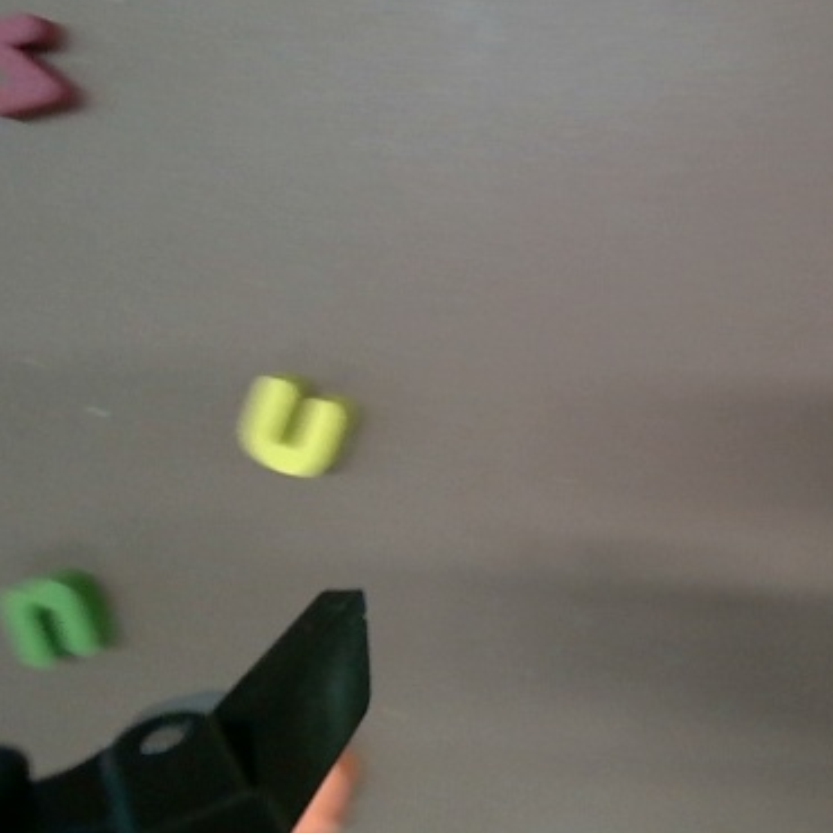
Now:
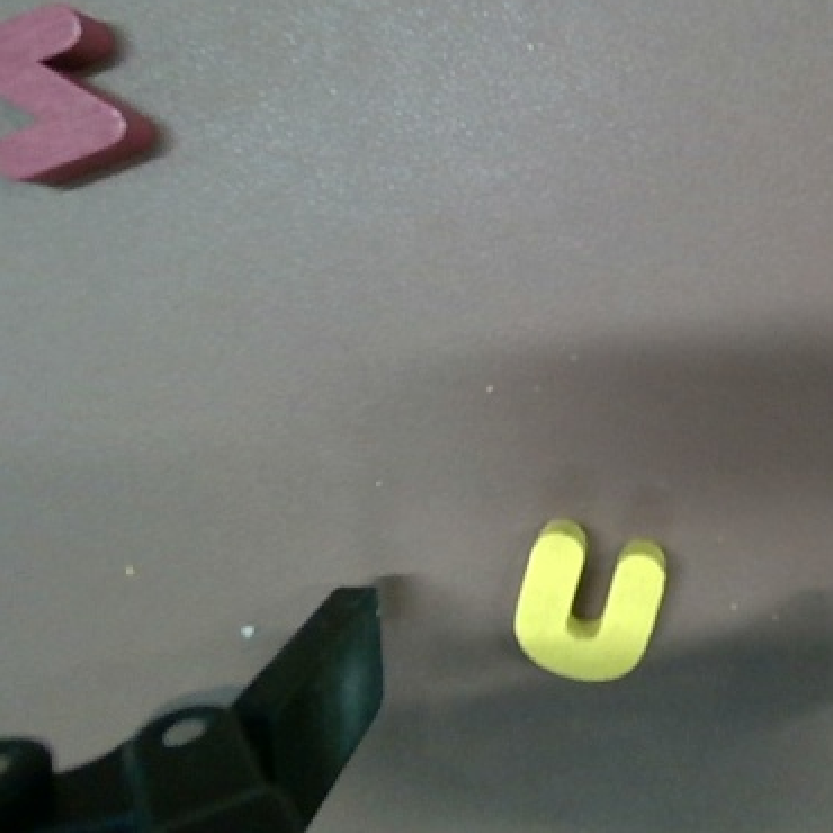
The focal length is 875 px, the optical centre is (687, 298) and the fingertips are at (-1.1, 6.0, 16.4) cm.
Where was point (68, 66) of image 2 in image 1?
[28, 48]
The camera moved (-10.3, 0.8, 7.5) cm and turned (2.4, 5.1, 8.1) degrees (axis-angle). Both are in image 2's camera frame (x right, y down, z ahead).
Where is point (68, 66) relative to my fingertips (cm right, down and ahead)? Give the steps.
In image 1: (28, 48)
Lens distortion: small
Without the rotation = (28, 48) rotated by (-2.4, -5.1, -8.1) degrees = (-125, 176)
Shift in x = -125 - 68 = -193 px
Pixels from centre = -125 - 687 = -812 px
Depth = (focal length * move right - pixels from centre * move ahead) / shift = (875 * (-10.3) - (-812) * 7.5) / (-193) = (-9012.5 - (-6090)) / (-193) = -2922.5 / (-193) = 15.1 cm
Right of the camera: about -10.8 cm
Down from the camera: about -4.1 cm
Offset = (right, down, depth) - fingertips = (-10.8, -4.1, 15.1) - (-1.1, 6.0, 16.4) = (-9.7, -10.1, -1.3) cm
If I closed now, would that point be between the fingertips? no
